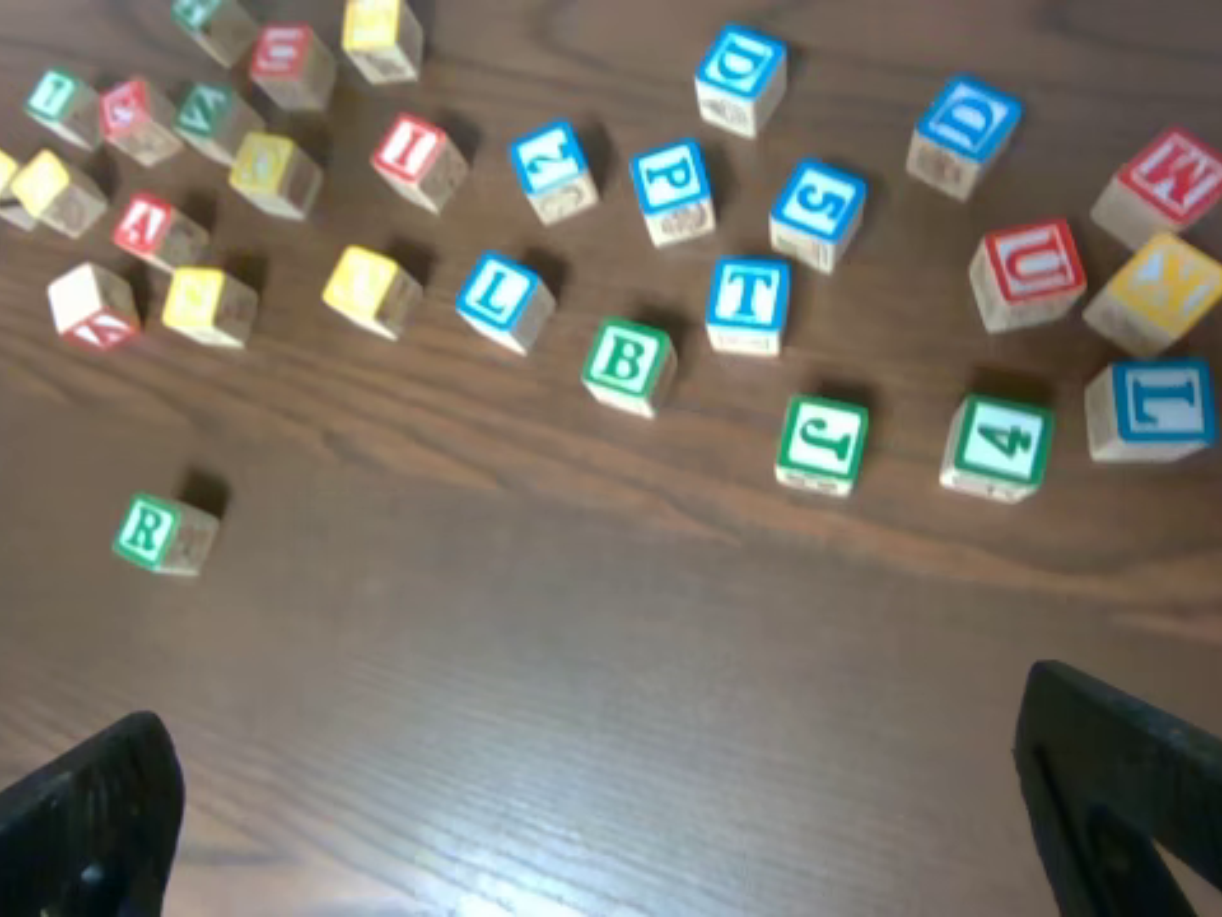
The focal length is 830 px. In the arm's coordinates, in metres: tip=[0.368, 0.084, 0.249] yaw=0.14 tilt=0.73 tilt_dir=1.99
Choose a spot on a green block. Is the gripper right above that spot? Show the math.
Green block: pixel (146, 536)
Spot straight below the gripper: (723, 704)
Error right in the picture ~ -0.262 m
Error up in the picture ~ 0.073 m
Picture right, in the arm's axes = (cos(yaw), sin(yaw)) = (cos(0.14), sin(0.14)) = (0.990, 0.140)
Picture up, in the arm's axes = (-sin(yaw), cos(yaw)) = (-0.140, 0.990)
Move = error right * picture right + error up * picture up = -0.262 * (0.990, 0.140) + 0.073 * (-0.140, 0.990) = (-0.270, 0.036) m
Target = tip + move = (0.368, 0.084) + (-0.270, 0.036) = (0.098, 0.120) m
Distance to move = sqrt((-0.270)**2 + 0.036**2) = 0.272 m
Lined up (within 0.02 m)? 0.272 >= 0.02, so no
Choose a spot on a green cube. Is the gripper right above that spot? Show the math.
Green cube: pixel (823, 431)
Spot straight below the gripper: (723, 704)
Error right in the picture ~ 0.045 m
Error up in the picture ~ 0.102 m
Picture right, in the arm's axes = (cos(yaw), sin(yaw)) = (cos(0.14), sin(0.14)) = (0.990, 0.140)
Picture up, in the arm's axes = (-sin(yaw), cos(yaw)) = (-0.140, 0.990)
Move = error right * picture right + error up * picture up = 0.045 * (0.990, 0.140) + 0.102 * (-0.140, 0.990) = (0.030, 0.107) m
Target = tip + move = (0.368, 0.084) + (0.030, 0.107) = (0.398, 0.191) m
Distance to move = sqrt(0.030**2 + 0.107**2) = 0.111 m
Lined up (within 0.02 m)? 0.111 >= 0.02, so no
